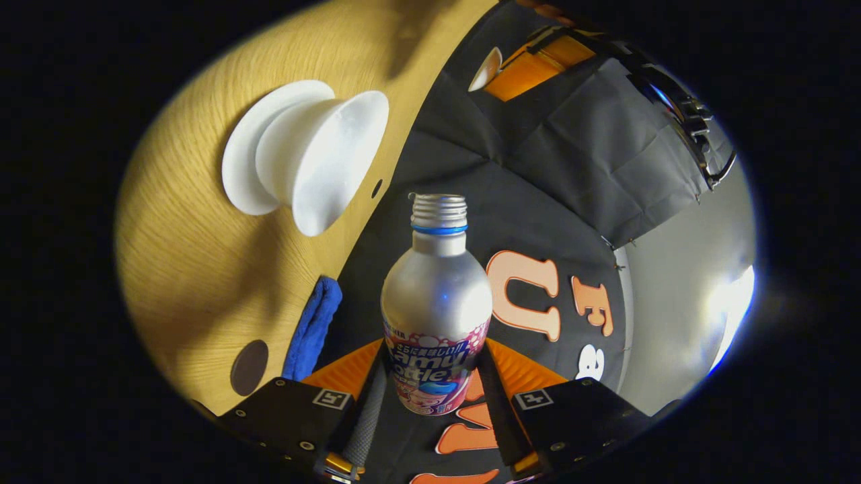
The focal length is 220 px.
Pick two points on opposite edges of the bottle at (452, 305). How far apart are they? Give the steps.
Real span ≈ 5.6 cm
Edge pixels: (381, 305), (492, 305)
Apparent span = 492 - 381 = 111 px
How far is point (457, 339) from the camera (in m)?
0.094
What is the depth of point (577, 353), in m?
0.556
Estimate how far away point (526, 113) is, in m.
0.664
